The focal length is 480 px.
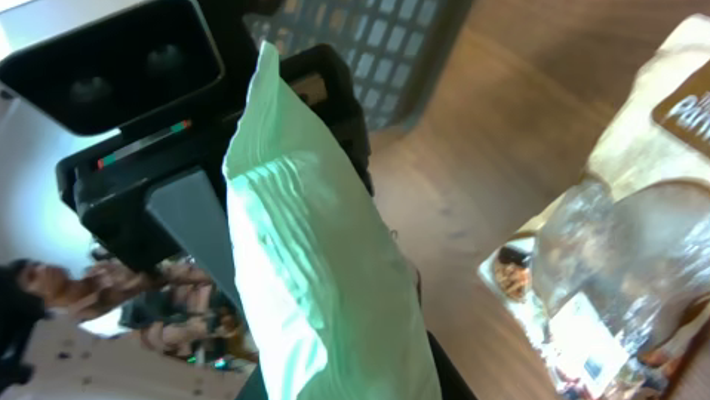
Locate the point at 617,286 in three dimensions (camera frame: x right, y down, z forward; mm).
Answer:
(148, 49, 267)

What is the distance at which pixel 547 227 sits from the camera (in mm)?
324

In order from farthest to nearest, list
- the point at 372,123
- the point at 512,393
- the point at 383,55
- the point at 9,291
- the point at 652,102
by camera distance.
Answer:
the point at 372,123 > the point at 383,55 > the point at 512,393 > the point at 9,291 > the point at 652,102

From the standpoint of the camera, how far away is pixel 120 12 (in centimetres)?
9.3

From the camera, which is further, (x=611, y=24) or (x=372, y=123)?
(x=372, y=123)

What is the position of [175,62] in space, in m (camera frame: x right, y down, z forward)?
(-0.044, -0.034, 0.118)

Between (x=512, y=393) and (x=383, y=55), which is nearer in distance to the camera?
(x=512, y=393)

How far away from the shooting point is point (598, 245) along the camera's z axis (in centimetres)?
28.7

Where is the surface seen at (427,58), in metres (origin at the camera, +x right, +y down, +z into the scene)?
(0.081, -0.158, 0.527)

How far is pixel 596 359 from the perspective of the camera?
273 millimetres

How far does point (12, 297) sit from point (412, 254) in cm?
36.1

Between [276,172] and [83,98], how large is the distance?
0.208 feet

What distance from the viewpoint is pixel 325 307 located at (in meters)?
0.071

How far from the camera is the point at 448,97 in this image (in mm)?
525

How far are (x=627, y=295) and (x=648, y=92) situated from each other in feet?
0.392

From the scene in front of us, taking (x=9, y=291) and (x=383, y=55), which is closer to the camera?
(x=9, y=291)

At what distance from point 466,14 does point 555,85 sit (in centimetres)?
18.0

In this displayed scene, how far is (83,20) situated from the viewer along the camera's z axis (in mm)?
92

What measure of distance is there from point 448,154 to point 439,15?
0.149m

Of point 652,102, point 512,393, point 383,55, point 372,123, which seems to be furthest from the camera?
point 372,123

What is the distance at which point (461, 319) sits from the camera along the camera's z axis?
1.449 ft

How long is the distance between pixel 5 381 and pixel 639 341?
0.369 m

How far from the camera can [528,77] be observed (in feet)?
1.349
